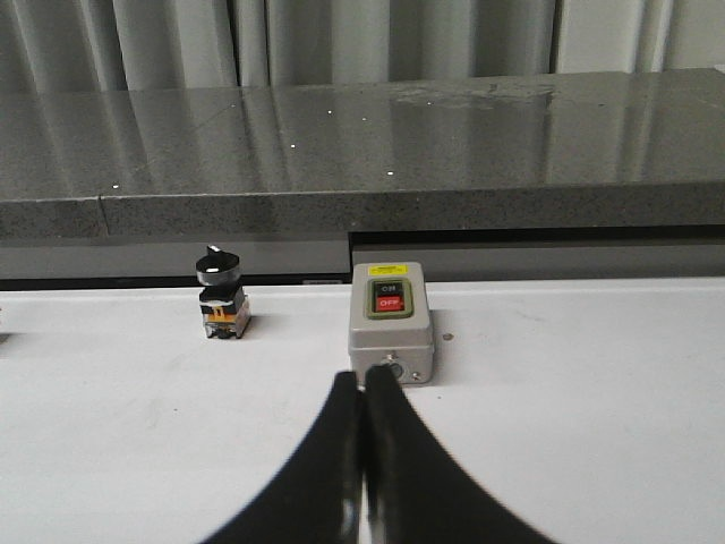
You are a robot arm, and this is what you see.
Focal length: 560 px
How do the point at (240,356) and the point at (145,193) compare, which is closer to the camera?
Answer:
point at (240,356)
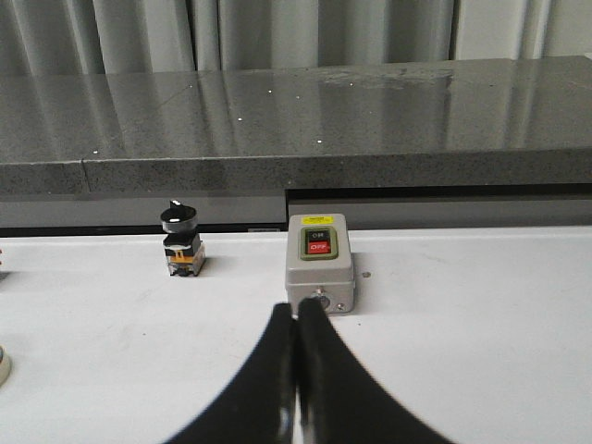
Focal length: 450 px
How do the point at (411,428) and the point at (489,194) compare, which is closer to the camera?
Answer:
point at (411,428)
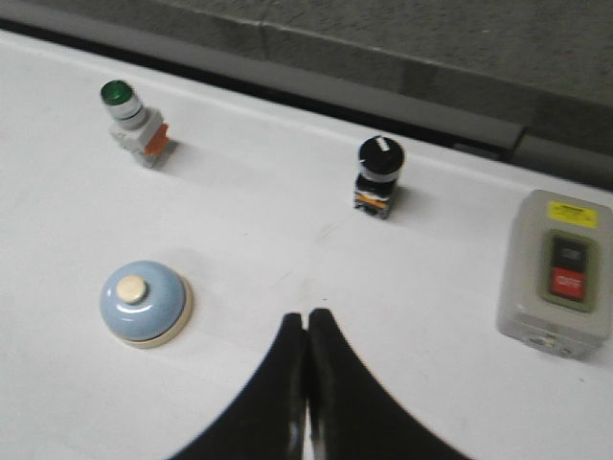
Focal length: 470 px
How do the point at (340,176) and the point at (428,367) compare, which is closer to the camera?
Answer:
point at (428,367)
